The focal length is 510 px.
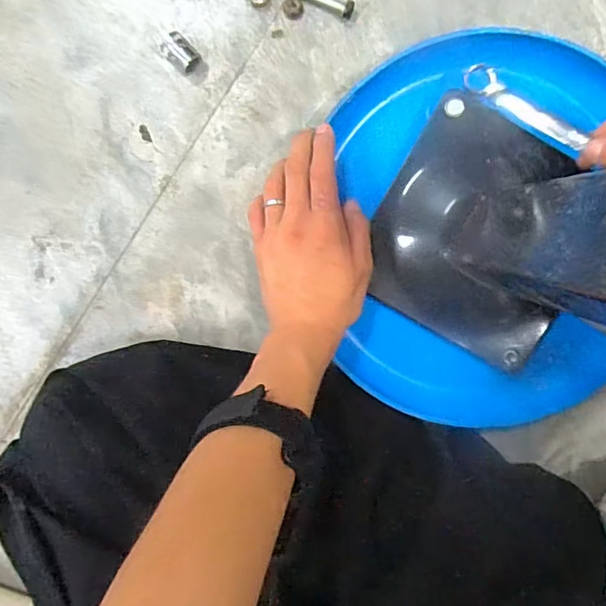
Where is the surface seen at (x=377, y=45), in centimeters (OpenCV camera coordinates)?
(5.8, -20.0, 39.8)

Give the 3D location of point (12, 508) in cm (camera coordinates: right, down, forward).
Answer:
(-18.5, 13.1, 32.7)

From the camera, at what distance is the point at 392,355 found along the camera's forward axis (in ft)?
1.390

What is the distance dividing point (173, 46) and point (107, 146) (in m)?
0.095

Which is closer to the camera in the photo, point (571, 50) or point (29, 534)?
point (29, 534)

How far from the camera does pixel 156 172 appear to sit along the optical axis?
419 millimetres

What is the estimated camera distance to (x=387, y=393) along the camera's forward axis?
41.0 centimetres

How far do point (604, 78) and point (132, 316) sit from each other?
1.342 ft

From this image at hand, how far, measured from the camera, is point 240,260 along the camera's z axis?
0.426m

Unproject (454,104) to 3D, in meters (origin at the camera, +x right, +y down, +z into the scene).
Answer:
(0.111, -0.146, 0.375)

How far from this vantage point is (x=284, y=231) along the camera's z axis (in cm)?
36.7

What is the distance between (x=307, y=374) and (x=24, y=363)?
10.88 inches

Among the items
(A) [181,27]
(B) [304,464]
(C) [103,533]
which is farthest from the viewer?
(A) [181,27]

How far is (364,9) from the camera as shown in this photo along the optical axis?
1.300 feet

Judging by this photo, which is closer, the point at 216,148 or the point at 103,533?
the point at 103,533

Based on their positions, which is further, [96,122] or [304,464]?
[96,122]

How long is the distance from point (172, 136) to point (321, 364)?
226 mm

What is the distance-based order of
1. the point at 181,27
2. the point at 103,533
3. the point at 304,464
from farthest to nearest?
the point at 181,27 → the point at 304,464 → the point at 103,533

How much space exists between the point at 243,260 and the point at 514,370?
9.37 inches

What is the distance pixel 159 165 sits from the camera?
419 millimetres

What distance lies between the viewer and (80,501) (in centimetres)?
31.7

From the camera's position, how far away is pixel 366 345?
422 mm

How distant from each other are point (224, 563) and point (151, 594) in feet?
0.100
